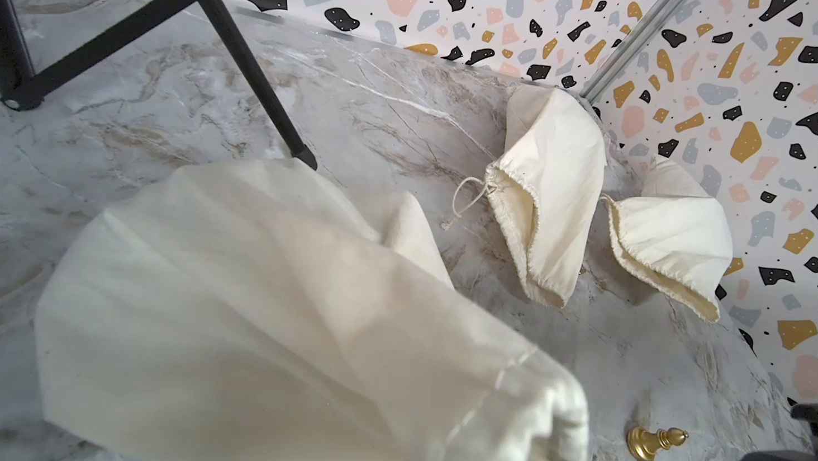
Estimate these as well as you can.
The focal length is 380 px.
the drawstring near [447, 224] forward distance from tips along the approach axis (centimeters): 29.0
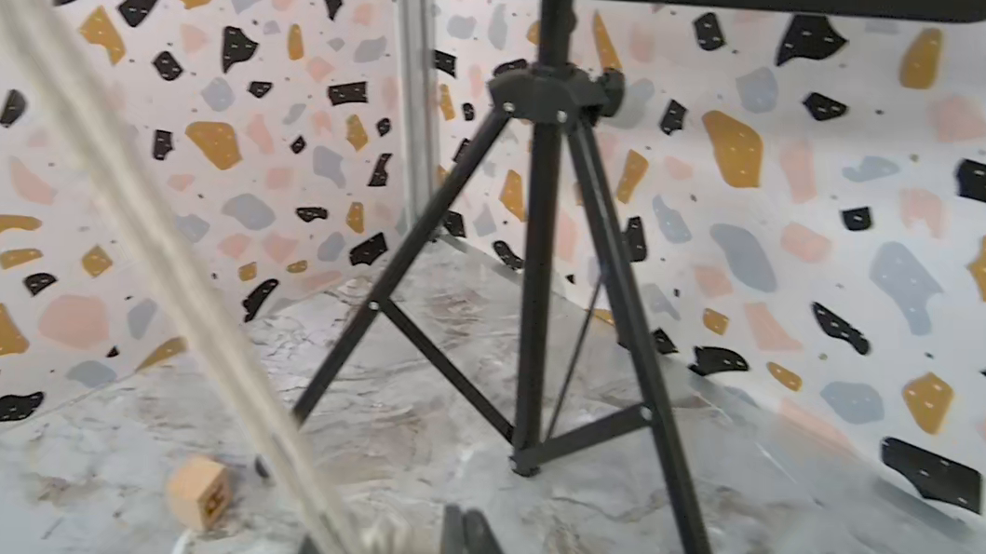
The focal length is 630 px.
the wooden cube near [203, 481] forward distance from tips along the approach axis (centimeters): 22.9
